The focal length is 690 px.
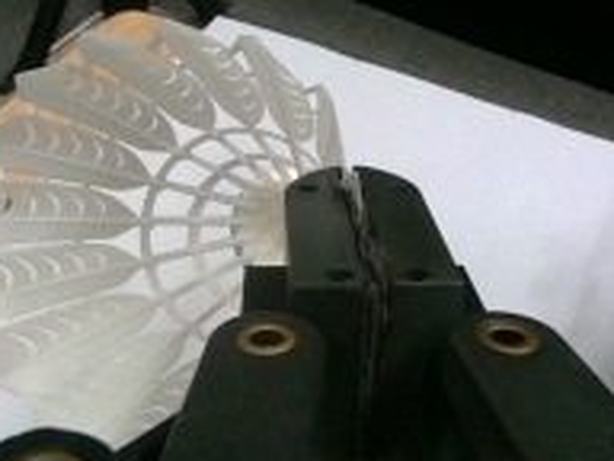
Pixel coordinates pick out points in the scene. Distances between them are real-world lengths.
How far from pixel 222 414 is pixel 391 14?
150.1 centimetres

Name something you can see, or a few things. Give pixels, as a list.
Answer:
- shuttlecock (132,222)

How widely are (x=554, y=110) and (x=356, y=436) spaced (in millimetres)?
1460

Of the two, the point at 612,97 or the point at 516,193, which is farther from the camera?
the point at 612,97

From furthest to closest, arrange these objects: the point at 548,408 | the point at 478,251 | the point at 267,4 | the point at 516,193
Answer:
the point at 267,4 → the point at 516,193 → the point at 478,251 → the point at 548,408

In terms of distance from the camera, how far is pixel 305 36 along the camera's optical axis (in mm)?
1525

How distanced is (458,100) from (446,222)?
12.0 cm

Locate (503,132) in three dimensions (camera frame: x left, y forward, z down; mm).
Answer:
(-141, 502, -70)

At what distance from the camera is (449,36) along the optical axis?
154.6cm

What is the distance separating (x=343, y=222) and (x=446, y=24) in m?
1.431

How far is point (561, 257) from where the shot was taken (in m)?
0.435

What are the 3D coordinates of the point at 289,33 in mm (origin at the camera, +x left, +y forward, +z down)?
(40, 1535, -441)

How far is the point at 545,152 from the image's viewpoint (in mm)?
491

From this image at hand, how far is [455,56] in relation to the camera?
4.973 feet

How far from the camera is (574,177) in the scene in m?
0.479

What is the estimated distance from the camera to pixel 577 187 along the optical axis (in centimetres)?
47.3

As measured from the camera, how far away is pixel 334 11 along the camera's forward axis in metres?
1.585

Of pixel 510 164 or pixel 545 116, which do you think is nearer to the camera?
pixel 510 164
